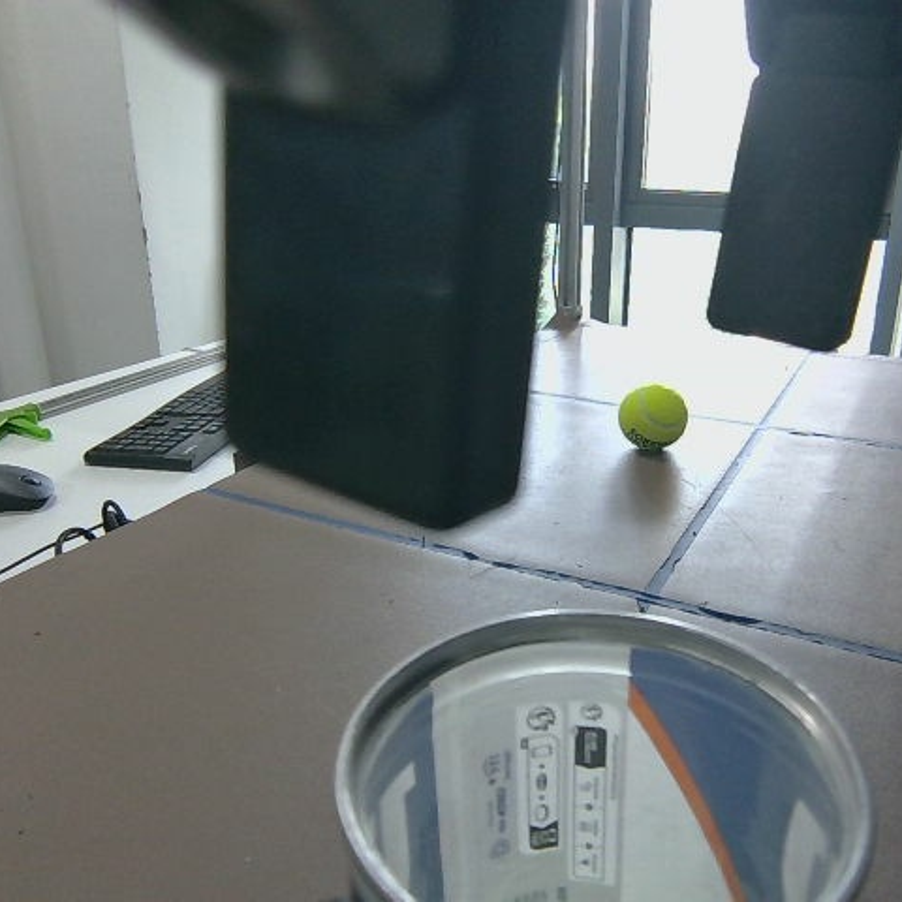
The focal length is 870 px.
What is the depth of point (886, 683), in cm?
50.2
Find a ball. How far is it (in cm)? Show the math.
Position in the image: (653, 414)
Edges: (629, 392), (676, 439)
Size in the image = sqrt((676 - 629)^2 + (439 - 392)^2) = 66 px
Real size ≈ 6.3 cm
Distance from the camera = focal length * real size / size in the image = 870 * 6.3 / 66 = 83.0 cm
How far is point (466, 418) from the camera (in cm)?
10.7
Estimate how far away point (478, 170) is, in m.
0.10
